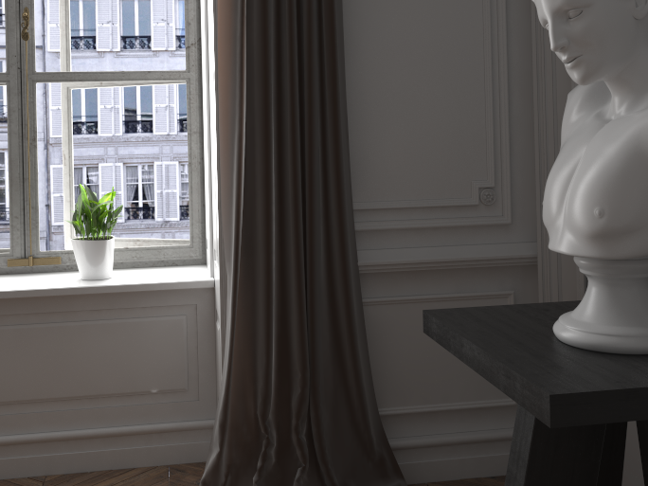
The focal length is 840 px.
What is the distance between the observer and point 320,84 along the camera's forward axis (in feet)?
9.11

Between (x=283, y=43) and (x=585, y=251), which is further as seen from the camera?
(x=283, y=43)

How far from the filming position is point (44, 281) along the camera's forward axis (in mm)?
3202

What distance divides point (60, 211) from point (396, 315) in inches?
153

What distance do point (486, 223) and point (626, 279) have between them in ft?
3.86

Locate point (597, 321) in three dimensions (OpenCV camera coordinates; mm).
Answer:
(592, 167, 1871)

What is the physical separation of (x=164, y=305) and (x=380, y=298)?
2.72 ft

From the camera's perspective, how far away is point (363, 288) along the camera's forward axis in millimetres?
2979

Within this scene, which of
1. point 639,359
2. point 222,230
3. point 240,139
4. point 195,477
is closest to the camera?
point 639,359

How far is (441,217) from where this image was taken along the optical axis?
3.00 metres

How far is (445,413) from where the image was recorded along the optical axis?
309 cm

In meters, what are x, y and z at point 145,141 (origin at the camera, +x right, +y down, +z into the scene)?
(-1.34, -0.76, 6.21)

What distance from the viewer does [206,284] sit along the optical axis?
3.17 m

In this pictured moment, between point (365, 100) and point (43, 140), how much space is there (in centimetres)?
387

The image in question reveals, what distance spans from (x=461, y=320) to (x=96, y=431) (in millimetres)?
1654

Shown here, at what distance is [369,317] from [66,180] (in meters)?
1.69

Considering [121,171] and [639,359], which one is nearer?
[639,359]

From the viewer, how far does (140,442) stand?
3240 millimetres

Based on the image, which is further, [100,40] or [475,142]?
[100,40]

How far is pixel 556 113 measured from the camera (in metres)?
2.85

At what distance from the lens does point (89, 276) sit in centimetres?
321

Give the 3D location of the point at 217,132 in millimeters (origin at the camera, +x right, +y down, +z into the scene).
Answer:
(-362, -374, 2813)

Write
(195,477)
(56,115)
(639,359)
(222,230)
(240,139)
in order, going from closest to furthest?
(639,359), (240,139), (222,230), (195,477), (56,115)
